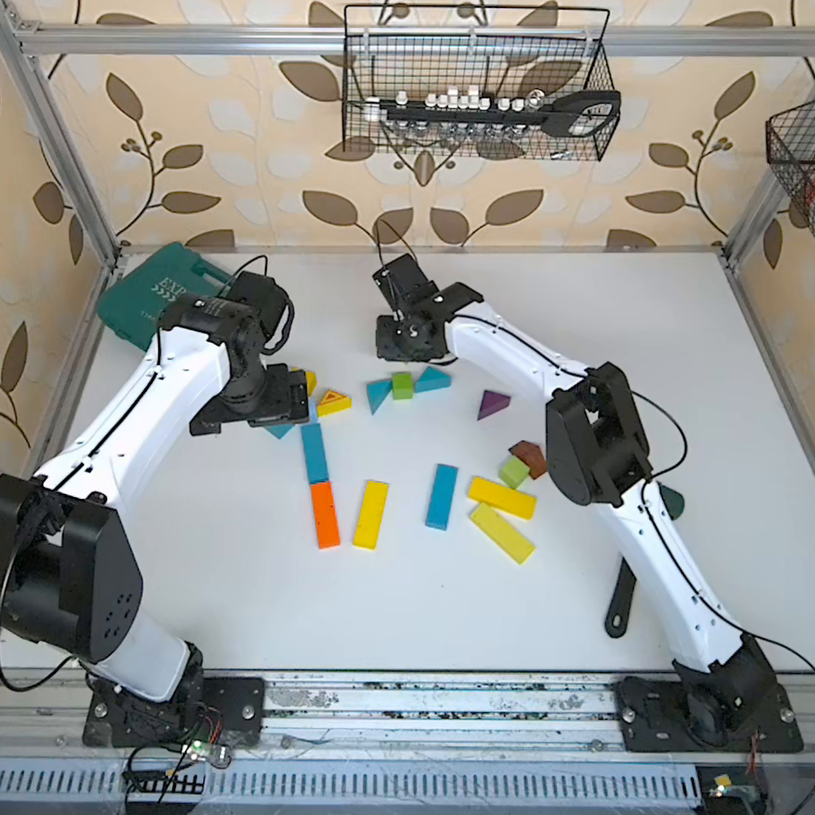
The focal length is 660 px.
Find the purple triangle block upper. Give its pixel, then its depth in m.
(489, 404), 0.994 m
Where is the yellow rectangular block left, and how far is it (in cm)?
(370, 514), 90.4 cm
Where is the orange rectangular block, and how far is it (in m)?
(325, 519), 0.901 m
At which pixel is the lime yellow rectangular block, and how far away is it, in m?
(482, 514), 0.901 m
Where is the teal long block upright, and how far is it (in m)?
(444, 486), 0.932 m
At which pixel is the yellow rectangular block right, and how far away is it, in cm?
(482, 491), 93.0 cm
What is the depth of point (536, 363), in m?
0.698
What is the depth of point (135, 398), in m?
0.514
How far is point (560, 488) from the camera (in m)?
0.691
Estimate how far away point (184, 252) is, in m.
1.172
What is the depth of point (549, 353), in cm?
70.6
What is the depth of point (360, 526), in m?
0.895
